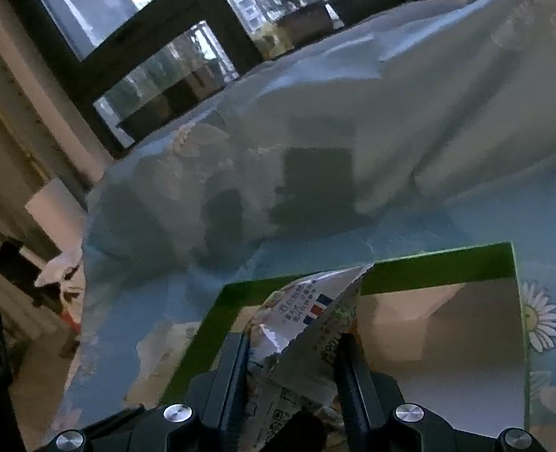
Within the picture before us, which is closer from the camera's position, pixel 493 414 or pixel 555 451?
pixel 555 451

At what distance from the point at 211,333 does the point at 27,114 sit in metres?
1.264

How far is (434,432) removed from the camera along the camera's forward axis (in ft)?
0.208

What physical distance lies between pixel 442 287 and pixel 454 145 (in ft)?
0.734

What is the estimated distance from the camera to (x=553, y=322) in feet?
0.681

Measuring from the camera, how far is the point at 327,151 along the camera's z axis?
48.3cm

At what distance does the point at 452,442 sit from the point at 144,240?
67.2 cm

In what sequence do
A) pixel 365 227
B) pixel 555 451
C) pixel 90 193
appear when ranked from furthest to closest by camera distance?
pixel 90 193 → pixel 365 227 → pixel 555 451

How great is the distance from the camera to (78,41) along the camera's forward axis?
1101mm

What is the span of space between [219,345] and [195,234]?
0.958ft

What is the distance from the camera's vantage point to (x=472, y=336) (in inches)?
9.42

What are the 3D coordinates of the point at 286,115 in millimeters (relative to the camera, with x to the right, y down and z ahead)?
(11, -154, 497)

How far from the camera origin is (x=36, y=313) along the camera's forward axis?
69.34 inches

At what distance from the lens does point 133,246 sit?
26.93 inches

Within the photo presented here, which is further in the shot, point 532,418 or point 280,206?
point 280,206

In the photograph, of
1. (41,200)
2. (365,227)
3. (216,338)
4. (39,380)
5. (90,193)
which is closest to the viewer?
(216,338)

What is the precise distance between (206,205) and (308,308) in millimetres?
480

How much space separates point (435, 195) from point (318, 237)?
15.5 cm

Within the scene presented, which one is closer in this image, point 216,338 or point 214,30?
point 216,338

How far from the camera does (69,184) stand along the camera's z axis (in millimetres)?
1206

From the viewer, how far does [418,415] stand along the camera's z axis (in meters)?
0.069

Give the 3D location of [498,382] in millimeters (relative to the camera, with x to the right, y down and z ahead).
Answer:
(150, 104, 201)

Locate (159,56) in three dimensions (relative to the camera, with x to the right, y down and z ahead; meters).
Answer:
(-0.410, -0.589, 1.136)
